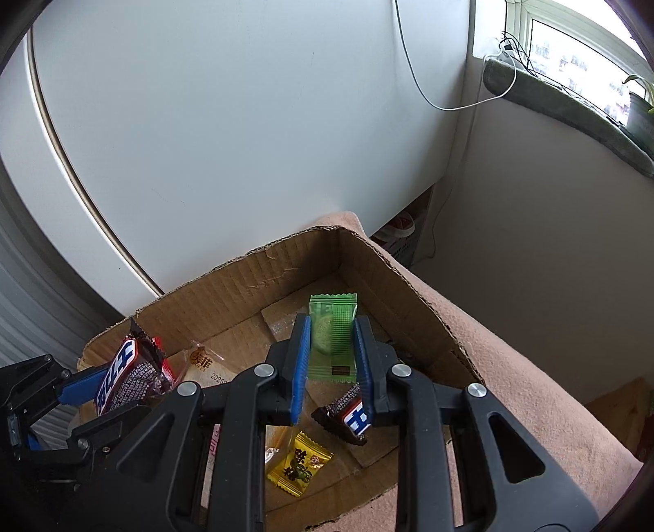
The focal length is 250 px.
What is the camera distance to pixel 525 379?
0.150 m

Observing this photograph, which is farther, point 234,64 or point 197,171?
point 197,171

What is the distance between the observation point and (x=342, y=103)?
22.7cm

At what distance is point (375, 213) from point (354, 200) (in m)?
0.080

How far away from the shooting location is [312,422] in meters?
0.149

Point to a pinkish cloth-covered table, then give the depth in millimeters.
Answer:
(511, 389), 148 millimeters

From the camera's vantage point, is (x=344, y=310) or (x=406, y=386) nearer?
(x=406, y=386)

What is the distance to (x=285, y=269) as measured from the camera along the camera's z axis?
20.0 cm

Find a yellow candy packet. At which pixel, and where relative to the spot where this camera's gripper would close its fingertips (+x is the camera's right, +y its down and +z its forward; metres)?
(299, 465), offset (-0.021, 0.099, -0.006)

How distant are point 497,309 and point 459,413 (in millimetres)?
761

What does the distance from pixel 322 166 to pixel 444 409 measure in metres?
0.253

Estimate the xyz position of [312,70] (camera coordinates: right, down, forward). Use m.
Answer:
(-0.015, -0.168, 0.178)

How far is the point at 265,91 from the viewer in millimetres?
165

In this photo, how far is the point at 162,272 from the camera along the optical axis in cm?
18.6

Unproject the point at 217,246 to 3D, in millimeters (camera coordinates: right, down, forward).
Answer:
(-105, -11, 220)

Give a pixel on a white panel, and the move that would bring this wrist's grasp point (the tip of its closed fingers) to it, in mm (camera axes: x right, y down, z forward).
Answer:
(245,123), offset (-67, -143, 42)

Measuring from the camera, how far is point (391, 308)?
17.9 cm

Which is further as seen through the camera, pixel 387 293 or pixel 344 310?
pixel 387 293

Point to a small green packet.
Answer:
[332, 336]

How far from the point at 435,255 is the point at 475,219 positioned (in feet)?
0.693

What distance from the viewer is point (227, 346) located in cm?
19.1
